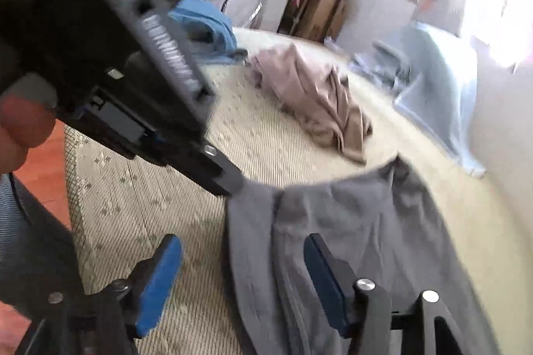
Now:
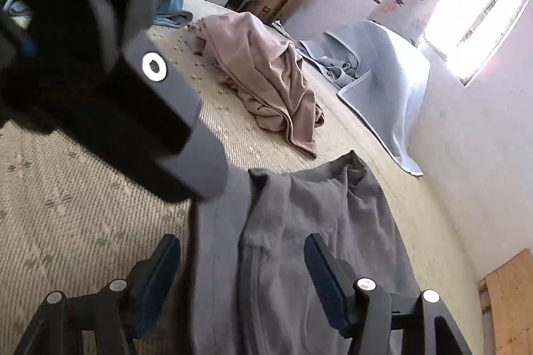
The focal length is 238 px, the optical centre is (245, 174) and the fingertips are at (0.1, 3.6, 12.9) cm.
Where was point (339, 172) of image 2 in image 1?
[387, 173]
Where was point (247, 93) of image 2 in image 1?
[302, 115]
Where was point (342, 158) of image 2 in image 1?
[388, 161]
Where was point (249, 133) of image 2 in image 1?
[306, 148]
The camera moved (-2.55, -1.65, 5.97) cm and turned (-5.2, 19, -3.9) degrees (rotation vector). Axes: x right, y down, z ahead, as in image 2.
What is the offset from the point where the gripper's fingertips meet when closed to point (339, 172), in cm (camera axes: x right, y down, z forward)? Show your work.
Same point in image 1: (387, 173)
Lens distortion: too large to triangulate
Depth ≈ 28.8 cm
Right of the camera ≈ 12.1 cm
Down from the camera ≈ -0.2 cm
From the fingertips = (right, down, depth) − fingertips = (12.1, -0.2, 28.8) − (0.1, 3.6, 12.9) = (12.0, -3.8, 15.9) cm
Between the fingers? no
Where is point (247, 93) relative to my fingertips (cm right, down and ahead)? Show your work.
Same point in image 1: (302, 115)
Lens distortion: too large to triangulate
Depth ≈ 29.8 cm
Right of the camera ≈ 0.3 cm
Down from the camera ≈ -10.5 cm
From the fingertips = (right, down, depth) − fingertips = (0.3, -10.5, 29.8) − (0.1, 3.6, 12.9) = (0.2, -14.1, 16.9) cm
Between the fingers? no
